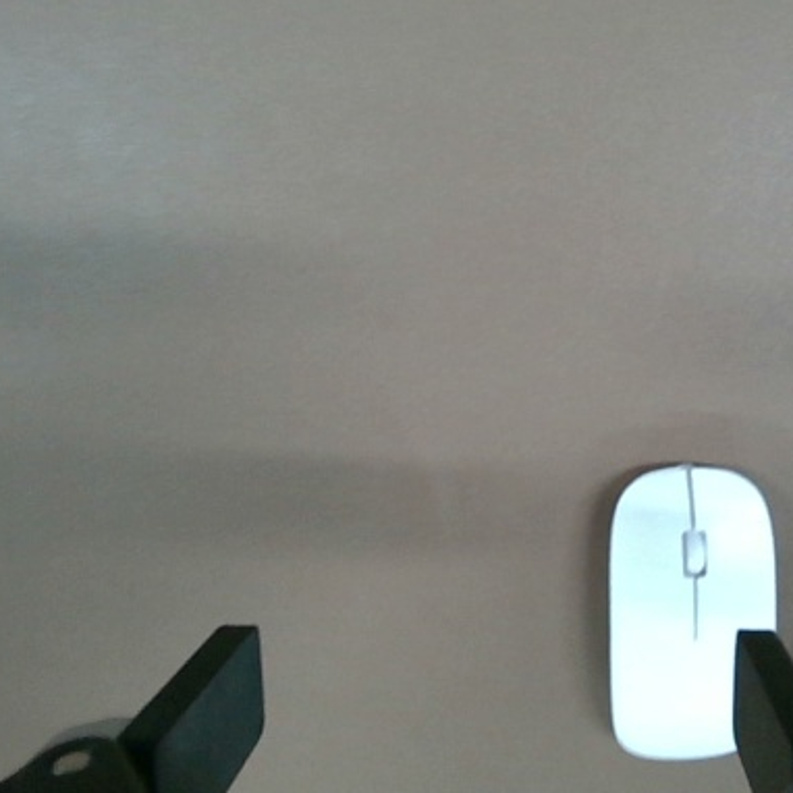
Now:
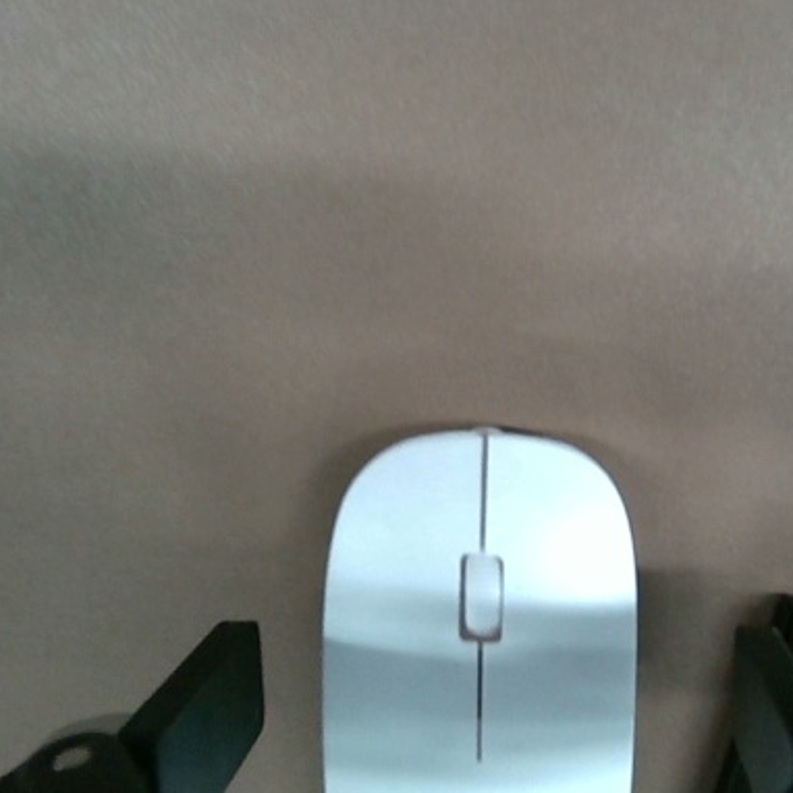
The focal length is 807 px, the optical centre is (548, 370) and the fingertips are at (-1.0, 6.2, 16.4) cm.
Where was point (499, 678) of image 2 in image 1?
[705, 595]
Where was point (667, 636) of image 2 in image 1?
[787, 574]
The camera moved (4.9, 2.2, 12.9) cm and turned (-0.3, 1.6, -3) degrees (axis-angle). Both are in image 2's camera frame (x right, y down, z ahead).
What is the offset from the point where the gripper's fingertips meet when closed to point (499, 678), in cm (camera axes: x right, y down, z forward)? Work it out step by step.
Same point in image 1: (705, 595)
Lens distortion: small
Corrected for the turn = (705, 595) rotated by (0.3, -1.6, 3) degrees = (670, 597)
Disparity in x = 670 - 499 = 171 px
Pixels from centre = 670 - 548 = 122 px
Depth = (focal length · move right - pixels from centre · move ahead) / disparity = (807 · 4.9 - 122 · 12.9) / 171 = (3954.3 - 1573.8) / 171 = 2380.5 / 171 = 13.9 cm
Right of the camera = (x - centre x) · depth / focal length = (499 - 548) · 13.9 / 807 = -0.8 cm
Down from the camera = (y - centre y) · depth / focal length = (678 - 370) · 13.9 / 807 = 5.3 cm
Offset = (right, down, depth) - fingertips = (-0.8, 5.3, 13.9) - (-1.0, 6.2, 16.4) = (0.2, -0.9, -2.5) cm
Between the fingers? maybe
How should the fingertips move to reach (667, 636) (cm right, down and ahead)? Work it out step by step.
Same point in image 1: (787, 574)
Lens distortion: small
Corrected for the turn = (787, 574) rotated by (0.3, -1.6, 3) degrees = (752, 580)
Disparity in x = 752 - 667 = 85 px
Pixels from centre = 752 - 548 = 204 px
Depth = (focal length · move right - pixels from centre · move ahead) / disparity = (807 · 4.9 - 204 · 12.9) / 85 = (3954.3 - 2631.6) / 85 = 1322.7 / 85 = 15.6 cm
Right of the camera = (x - centre x) · depth / focal length = (667 - 548) · 15.6 / 807 = 2.3 cm
Down from the camera = (y - centre y) · depth / focal length = (636 - 370) · 15.6 / 807 = 5.1 cm
Offset = (right, down, depth) - fingertips = (2.3, 5.1, 15.6) - (-1.0, 6.2, 16.4) = (3.3, -1.1, -0.8) cm
Between the fingers? maybe
